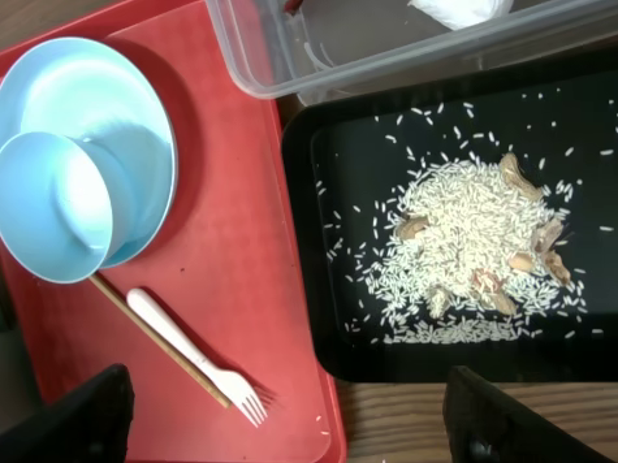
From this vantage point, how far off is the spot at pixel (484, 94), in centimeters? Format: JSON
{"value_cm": 26.8}
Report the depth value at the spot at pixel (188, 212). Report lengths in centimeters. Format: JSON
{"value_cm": 33.7}
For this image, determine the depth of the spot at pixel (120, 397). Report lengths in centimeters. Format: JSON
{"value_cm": 8.6}
